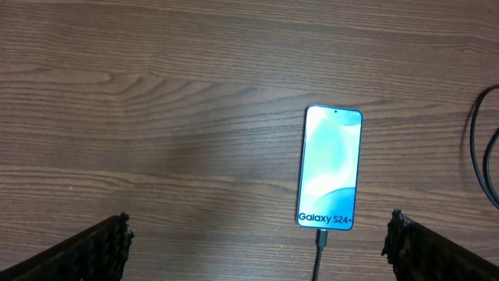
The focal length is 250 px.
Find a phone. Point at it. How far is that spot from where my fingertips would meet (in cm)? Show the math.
Where the fingertips would meet: pixel (247, 230), depth ~ 9.5 cm
Phone: pixel (333, 124), depth ~ 32.9 cm
Ahead = object depth - fingertip depth = 32.9 - 9.5 = 23.4 cm
Right of the fingertips ~ 10.9 cm
Down from the fingertips ~ -5.5 cm
Straight-line distance = sqrt(ahead**2 + right**2 + down**2) = sqrt(23.4**2 + 10.9**2 + (-5.5)**2) = 26.4 cm
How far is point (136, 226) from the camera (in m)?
0.313
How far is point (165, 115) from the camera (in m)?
0.320
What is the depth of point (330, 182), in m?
0.327
